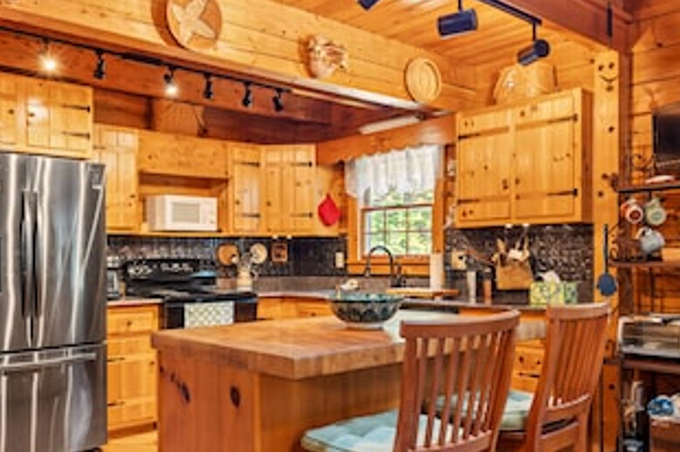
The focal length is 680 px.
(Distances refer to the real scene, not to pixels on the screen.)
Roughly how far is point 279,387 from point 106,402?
2732mm

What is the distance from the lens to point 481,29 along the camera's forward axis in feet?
14.3

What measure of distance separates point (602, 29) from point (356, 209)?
2.53m

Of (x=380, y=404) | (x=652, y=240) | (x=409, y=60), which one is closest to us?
(x=380, y=404)

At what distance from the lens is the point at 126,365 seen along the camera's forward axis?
464cm

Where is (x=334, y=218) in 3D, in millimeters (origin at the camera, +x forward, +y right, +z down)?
(5989, -49, -55)

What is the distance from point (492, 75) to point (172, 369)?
3426 mm

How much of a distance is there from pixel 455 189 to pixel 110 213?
8.24 ft

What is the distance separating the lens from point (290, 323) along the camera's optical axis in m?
2.63

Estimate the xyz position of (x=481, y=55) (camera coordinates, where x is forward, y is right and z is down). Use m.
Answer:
(4.84, 0.98, -1.17)

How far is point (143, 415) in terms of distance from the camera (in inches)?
185

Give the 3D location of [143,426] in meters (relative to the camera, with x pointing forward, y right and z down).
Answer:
(4.75, -1.39, 1.43)

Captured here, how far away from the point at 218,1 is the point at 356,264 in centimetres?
296

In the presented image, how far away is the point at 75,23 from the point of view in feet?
9.55

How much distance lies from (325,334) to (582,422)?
1.00 metres

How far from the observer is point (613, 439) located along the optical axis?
3.92 meters

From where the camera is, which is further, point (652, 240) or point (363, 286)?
point (363, 286)

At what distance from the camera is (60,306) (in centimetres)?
411

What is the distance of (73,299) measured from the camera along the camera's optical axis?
4175 mm

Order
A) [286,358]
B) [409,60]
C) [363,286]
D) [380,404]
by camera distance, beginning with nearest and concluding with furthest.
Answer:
[286,358] → [380,404] → [409,60] → [363,286]

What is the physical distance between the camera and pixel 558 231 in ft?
14.9

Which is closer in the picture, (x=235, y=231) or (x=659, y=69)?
(x=659, y=69)

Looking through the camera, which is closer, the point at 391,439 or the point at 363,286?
the point at 391,439
